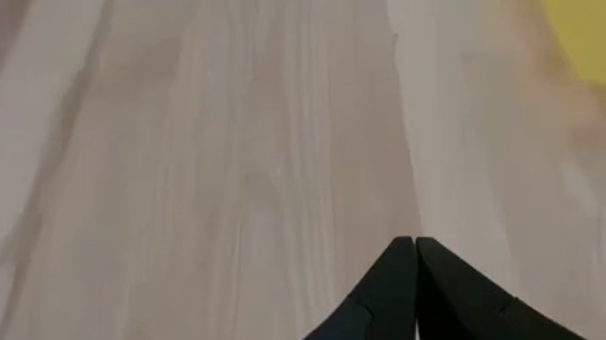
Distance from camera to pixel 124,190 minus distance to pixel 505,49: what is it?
-0.077m.

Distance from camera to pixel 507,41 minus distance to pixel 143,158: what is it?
0.070m.

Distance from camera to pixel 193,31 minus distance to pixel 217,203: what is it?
0.069m.

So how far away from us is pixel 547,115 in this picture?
0.299m.

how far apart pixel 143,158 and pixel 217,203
0.049m.

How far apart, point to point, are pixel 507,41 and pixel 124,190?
0.274m.

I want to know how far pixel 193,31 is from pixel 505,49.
0.216m.

